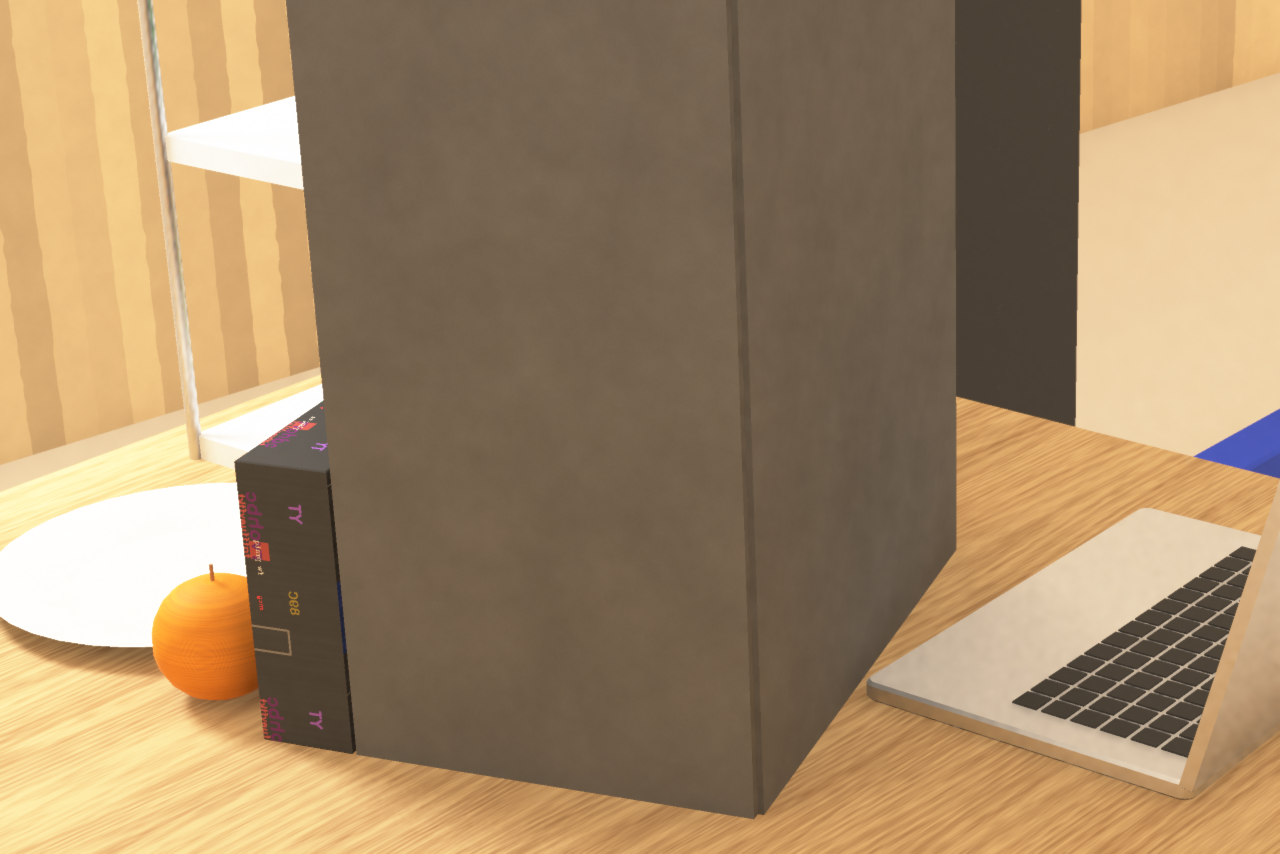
**Question:** Which one is more in the foreground, point column 332, row 213 or point column 1083, row 612?
a) point column 332, row 213
b) point column 1083, row 612
**Answer:** a

**Question:** Which is closer to the camera if you compare point column 1163, row 219 and the laptop seen at column 1119, row 655?
a) point column 1163, row 219
b) the laptop seen at column 1119, row 655
**Answer:** b

**Question:** Please estimate how far point column 764, row 35 lies from the laptop seen at column 1119, row 655.
a) 22 centimetres
b) 46 centimetres
c) 95 centimetres
d) 195 centimetres
**Answer:** b

**Question:** Could you estimate how far point column 413, row 157 is from the camera?
a) 135 centimetres
b) 289 centimetres
**Answer:** a

